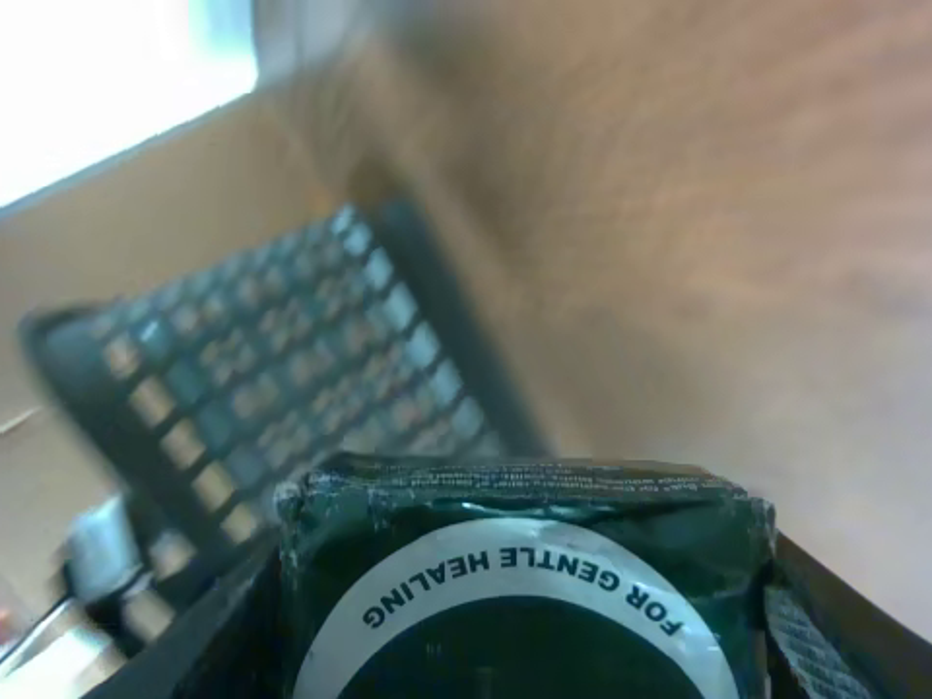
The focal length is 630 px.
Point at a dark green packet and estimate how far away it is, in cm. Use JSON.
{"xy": [496, 579], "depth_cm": 7.3}
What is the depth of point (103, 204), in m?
0.87
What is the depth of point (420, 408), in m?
0.50
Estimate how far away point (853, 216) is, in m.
0.16
